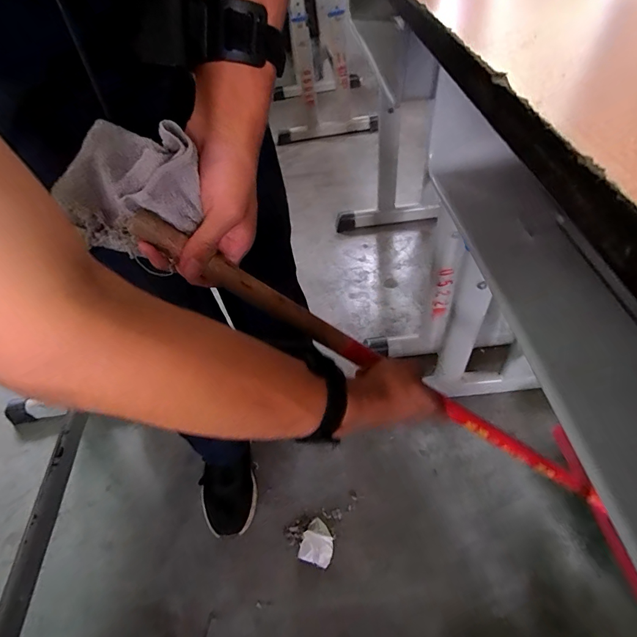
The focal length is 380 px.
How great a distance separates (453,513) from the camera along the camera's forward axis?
72.2 centimetres

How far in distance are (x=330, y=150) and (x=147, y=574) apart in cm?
152.7

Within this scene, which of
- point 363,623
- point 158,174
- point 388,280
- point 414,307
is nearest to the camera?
point 158,174

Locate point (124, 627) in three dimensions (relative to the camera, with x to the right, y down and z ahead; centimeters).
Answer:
(-33.3, 53.0, 65.3)

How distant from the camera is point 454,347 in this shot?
0.707 meters

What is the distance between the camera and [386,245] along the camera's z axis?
1.202 metres

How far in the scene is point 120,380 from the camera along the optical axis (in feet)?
0.547

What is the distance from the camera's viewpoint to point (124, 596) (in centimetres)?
68.0

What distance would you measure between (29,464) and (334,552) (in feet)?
2.366

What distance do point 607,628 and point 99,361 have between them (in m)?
0.826

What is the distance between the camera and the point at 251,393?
214 millimetres

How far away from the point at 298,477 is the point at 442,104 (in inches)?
26.90

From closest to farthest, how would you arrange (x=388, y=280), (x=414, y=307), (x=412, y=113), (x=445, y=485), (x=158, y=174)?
1. (x=158, y=174)
2. (x=445, y=485)
3. (x=414, y=307)
4. (x=388, y=280)
5. (x=412, y=113)

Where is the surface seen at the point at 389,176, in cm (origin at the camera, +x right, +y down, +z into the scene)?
(20.2, -40.7, 108.9)

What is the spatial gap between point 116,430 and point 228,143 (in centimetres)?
82.5

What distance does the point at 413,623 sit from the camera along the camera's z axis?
624 millimetres

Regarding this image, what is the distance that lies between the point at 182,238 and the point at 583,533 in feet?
2.661

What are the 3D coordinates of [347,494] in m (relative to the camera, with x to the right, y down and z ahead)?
(0.057, 0.346, 0.747)

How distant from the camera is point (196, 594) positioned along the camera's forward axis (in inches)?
26.48

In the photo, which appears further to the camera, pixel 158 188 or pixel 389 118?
pixel 389 118

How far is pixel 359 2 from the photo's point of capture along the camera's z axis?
81.4 centimetres

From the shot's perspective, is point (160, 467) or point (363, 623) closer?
point (363, 623)

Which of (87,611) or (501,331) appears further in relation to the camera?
(501,331)
